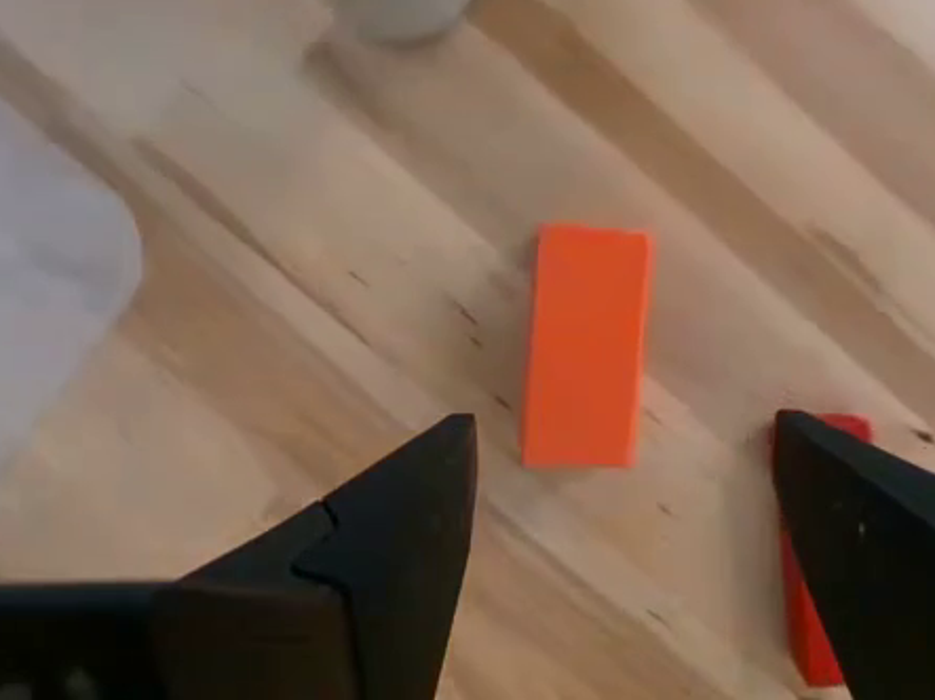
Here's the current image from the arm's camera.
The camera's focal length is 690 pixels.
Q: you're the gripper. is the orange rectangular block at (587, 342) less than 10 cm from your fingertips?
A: yes
